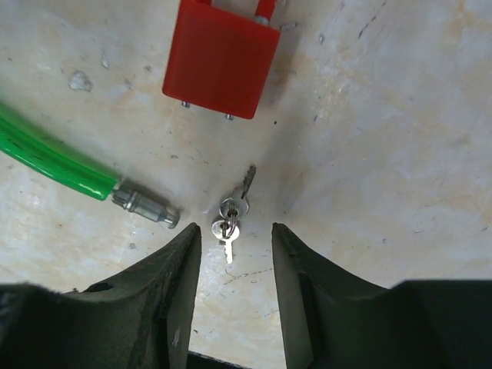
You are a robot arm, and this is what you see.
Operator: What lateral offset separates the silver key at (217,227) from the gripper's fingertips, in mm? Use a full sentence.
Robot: With respect to the gripper tips, the lateral displacement of the silver key at (217,227) is 11 mm to the left.
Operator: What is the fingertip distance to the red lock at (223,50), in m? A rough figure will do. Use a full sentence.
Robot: The distance separating the red lock at (223,50) from the fingertips is 0.08 m.
